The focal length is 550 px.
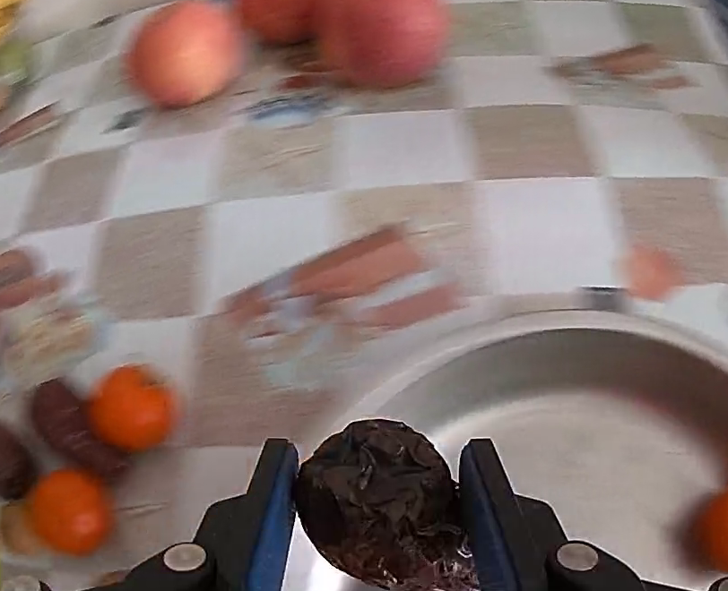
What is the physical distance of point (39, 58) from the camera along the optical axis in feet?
1.277

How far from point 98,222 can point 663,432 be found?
0.286 m

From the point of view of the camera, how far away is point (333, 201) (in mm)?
254

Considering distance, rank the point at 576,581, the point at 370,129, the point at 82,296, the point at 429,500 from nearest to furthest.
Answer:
the point at 576,581 < the point at 429,500 < the point at 82,296 < the point at 370,129

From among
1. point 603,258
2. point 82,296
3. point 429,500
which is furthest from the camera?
point 82,296

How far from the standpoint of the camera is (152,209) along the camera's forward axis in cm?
26.7

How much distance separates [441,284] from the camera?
22.8 cm

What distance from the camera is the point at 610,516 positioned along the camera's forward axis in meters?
0.177

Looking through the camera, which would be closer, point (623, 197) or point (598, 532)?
point (598, 532)

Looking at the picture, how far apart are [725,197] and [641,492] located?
154mm

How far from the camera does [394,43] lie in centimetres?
26.5

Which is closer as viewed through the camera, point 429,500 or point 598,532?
point 429,500

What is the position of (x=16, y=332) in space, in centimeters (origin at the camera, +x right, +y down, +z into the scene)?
(-18.1, 1.8, 24.5)

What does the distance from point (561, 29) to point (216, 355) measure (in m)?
0.294

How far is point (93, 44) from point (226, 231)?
0.271 meters

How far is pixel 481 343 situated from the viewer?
0.606 feet

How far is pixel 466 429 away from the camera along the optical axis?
0.643 ft

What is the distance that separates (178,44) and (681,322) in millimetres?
292

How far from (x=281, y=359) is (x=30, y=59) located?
362mm

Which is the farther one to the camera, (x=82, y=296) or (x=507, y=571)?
(x=82, y=296)

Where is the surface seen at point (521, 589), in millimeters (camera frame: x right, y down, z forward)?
(23, 43, 70)

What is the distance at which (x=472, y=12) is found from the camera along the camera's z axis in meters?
0.335

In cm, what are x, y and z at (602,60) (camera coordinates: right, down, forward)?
(15.0, -15.1, 30.4)
